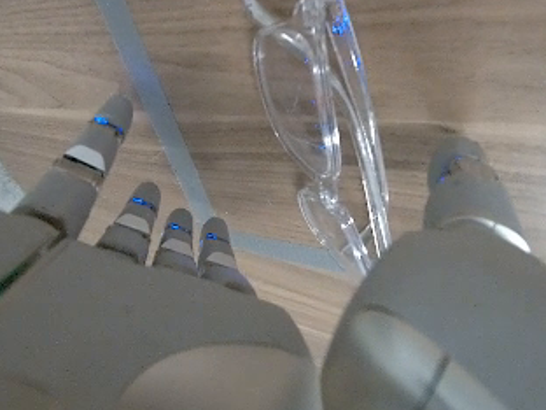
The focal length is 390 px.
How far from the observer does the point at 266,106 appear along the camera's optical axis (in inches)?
6.64

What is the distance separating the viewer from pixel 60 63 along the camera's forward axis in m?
0.215

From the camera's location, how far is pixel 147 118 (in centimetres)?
21.4

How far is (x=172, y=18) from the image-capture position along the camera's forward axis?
0.535 ft

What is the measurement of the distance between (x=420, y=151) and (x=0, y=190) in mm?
365

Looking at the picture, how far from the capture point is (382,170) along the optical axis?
17.1 centimetres

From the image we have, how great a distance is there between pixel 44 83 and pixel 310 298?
21.7cm

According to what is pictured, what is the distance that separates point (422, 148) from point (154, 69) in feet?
0.425

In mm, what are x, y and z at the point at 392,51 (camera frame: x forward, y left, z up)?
(137, -42, 50)

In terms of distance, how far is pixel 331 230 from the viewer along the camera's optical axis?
20.1 centimetres

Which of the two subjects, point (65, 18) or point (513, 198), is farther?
point (65, 18)

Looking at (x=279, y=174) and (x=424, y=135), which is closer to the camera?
(x=424, y=135)

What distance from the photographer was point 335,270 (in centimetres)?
23.8

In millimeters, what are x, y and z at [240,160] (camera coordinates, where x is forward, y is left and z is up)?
(207, 18, 23)

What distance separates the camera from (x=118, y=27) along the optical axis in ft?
0.586

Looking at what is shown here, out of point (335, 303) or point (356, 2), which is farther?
point (335, 303)

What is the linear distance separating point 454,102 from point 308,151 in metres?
0.061

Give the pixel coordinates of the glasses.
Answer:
[324, 118]
